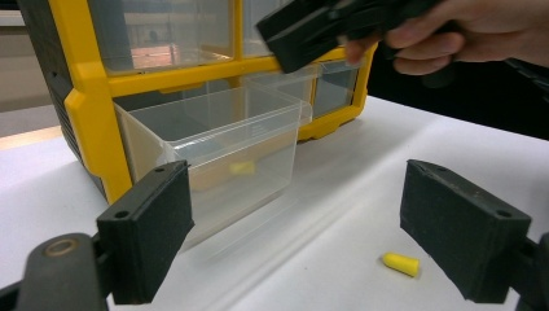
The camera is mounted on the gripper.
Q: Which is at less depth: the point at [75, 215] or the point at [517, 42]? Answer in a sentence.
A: The point at [75, 215] and the point at [517, 42] differ in depth, and the closer of them is the point at [517, 42].
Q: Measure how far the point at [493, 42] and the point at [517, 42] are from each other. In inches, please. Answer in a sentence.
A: The actual distance between the point at [493, 42] and the point at [517, 42] is close to 0.6 inches.
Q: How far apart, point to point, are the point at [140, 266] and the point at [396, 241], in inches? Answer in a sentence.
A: Going straight from the point at [140, 266] to the point at [396, 241] covers 9.1 inches.
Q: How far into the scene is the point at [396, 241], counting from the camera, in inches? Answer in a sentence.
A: Relative to the camera, the point at [396, 241] sits at a depth of 9.5 inches.
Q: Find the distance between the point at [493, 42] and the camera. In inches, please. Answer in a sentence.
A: From the lens, the point at [493, 42] is about 8.3 inches away.
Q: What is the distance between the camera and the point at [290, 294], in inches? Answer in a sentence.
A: The distance between the lens and the point at [290, 294] is 7.6 inches.
